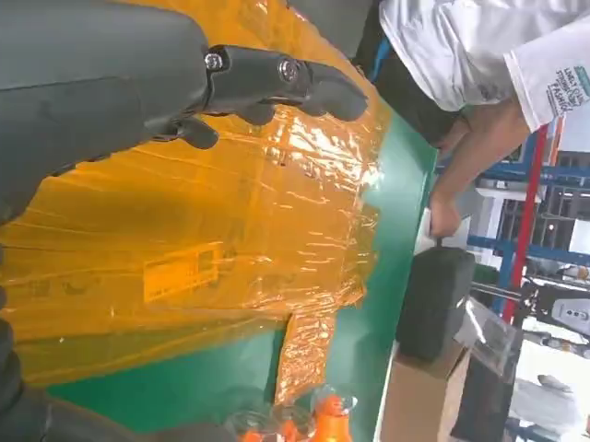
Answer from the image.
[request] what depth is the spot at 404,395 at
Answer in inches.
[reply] approximately 35.9 inches
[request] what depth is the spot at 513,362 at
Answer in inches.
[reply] approximately 44.5 inches
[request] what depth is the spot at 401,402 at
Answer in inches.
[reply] approximately 36.1 inches
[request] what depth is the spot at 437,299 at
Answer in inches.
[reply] approximately 33.4 inches
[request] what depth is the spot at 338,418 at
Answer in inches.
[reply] approximately 22.0 inches
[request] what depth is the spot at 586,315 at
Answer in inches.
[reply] approximately 108.9 inches
